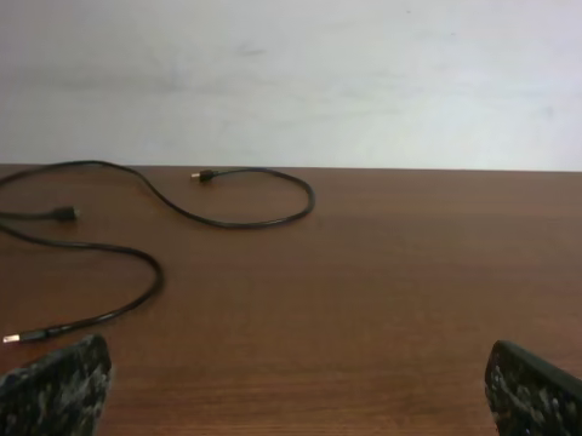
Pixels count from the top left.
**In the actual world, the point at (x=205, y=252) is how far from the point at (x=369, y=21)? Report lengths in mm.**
374 millimetres

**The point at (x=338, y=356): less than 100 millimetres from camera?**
Nope

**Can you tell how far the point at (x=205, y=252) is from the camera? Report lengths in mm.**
426 millimetres

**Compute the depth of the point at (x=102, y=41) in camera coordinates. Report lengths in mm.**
538 millimetres

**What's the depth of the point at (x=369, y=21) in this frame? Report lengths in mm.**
525 millimetres

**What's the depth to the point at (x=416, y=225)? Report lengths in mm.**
479 millimetres

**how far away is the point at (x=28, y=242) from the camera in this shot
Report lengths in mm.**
438 millimetres

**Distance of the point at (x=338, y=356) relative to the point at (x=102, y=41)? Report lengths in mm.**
509 millimetres

